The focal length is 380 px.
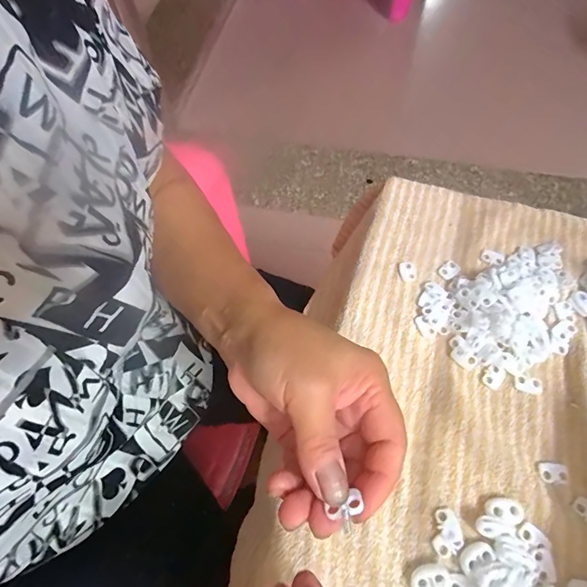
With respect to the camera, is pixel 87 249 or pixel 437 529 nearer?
pixel 87 249

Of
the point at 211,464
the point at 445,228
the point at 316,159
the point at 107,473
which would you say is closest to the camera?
the point at 107,473

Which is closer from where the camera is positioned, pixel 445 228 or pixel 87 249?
pixel 87 249

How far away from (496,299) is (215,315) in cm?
21.4

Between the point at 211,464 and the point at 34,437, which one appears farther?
the point at 211,464

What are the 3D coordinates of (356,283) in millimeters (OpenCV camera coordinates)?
(53, -8, 325)

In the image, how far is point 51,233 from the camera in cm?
18.1

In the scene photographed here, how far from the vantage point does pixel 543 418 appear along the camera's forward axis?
0.273m

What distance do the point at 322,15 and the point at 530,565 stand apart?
76.35 inches

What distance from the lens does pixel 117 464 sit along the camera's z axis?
0.285 metres

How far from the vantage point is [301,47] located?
5.473 feet

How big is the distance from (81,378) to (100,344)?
20 mm

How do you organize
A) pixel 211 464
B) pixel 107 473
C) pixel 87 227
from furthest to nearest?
pixel 211 464 → pixel 107 473 → pixel 87 227

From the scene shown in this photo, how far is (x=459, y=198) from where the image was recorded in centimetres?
36.5

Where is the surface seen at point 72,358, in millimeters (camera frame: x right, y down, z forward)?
(-112, 33, 195)

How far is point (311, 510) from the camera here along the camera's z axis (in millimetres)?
185

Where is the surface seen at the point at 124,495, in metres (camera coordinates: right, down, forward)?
(-0.125, 0.150, 0.286)

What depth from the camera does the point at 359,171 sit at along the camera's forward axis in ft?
3.451

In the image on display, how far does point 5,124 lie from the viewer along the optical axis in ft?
0.547

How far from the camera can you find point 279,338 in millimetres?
202

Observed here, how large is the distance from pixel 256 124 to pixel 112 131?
1.793 metres

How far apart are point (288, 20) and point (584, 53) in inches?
44.92

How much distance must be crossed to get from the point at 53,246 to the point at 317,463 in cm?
16.2
